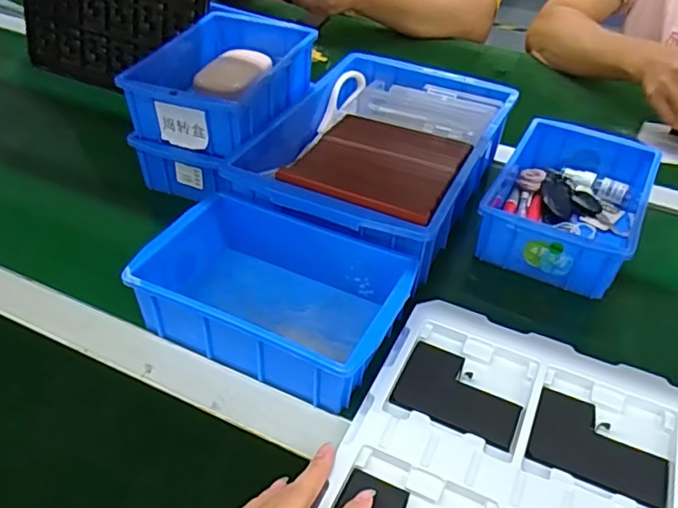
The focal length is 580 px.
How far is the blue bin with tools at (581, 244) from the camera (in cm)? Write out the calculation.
Opposite edges: (585, 127), (540, 281)
Physical span ≈ 16.4 cm
Span in the image = √((585 − 540)² + (281 − 127)²) = 160 px
Depth = focal length × physical span ÷ span in the image = 580 × 16.4 ÷ 160 = 59.5 cm
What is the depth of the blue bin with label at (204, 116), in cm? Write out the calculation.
Opposite edges: (142, 138), (305, 26)
Physical span ≈ 21.7 cm
Span in the image = √((305 − 142)² + (138 − 26)²) = 198 px
Depth = focal length × physical span ÷ span in the image = 580 × 21.7 ÷ 198 = 63.6 cm
